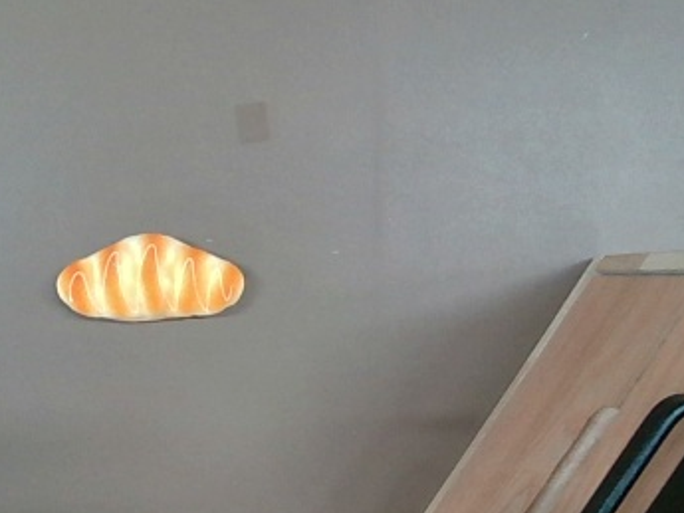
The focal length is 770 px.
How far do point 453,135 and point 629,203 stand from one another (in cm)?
14.6

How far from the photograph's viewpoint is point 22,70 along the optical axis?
0.566m

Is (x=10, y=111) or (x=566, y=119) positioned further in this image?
(x=566, y=119)

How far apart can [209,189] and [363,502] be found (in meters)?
0.269

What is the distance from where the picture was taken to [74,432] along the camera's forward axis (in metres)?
0.563

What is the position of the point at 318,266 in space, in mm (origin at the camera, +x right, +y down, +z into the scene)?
(-19, 8, 589)

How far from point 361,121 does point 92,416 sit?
0.304 m

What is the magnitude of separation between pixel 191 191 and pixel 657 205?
1.170 feet

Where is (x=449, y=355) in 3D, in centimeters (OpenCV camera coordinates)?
(8.2, 7.7, 60.0)

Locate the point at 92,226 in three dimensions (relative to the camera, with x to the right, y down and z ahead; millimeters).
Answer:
(-188, -22, 569)

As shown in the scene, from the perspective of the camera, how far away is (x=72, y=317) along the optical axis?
1.854 feet

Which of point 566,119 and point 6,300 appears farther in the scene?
point 566,119

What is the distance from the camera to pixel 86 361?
56.6cm

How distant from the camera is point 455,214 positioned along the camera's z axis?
0.603 m

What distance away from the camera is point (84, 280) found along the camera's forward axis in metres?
0.540

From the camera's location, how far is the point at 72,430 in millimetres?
563

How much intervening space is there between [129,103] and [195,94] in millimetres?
49

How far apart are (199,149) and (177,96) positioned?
4.2 cm

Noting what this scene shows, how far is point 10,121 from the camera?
0.564 m

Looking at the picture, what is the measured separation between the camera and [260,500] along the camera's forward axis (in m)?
0.579
